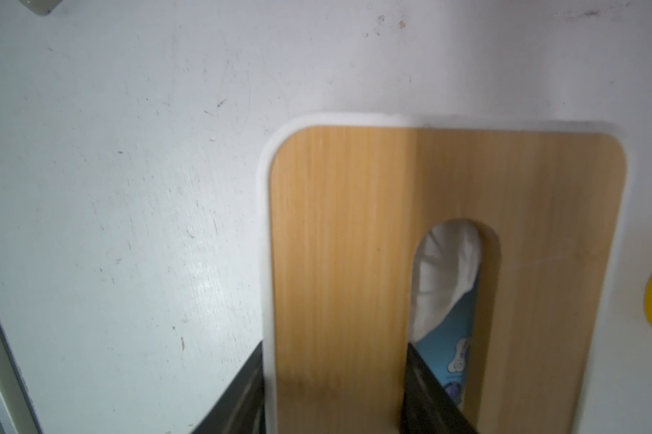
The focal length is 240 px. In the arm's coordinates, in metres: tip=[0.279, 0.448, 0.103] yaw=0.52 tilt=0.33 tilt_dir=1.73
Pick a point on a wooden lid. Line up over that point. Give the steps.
Wooden lid: at (338, 225)
Spot straight below the gripper: (331, 354)
Gap right in the image ≈ -0.001 m
Gap up in the image ≈ 0.051 m
Image right, in the arm's axes = (cos(yaw), sin(yaw)) = (cos(0.52), sin(0.52)) = (0.868, 0.497)
Image up, in the arm's axes = (-sin(yaw), cos(yaw)) = (-0.497, 0.868)
Move = gap right * image right + gap up * image up = -0.001 * (0.868, 0.497) + 0.051 * (-0.497, 0.868) = (-0.026, 0.044) m
Goal = tip + move = (0.279, 0.448) + (-0.026, 0.044) = (0.253, 0.492) m
Length of the move = sqrt((-0.026)^2 + 0.044^2) = 0.051 m
Lined up already (within 0.02 m)? 0.051 >= 0.02, so no
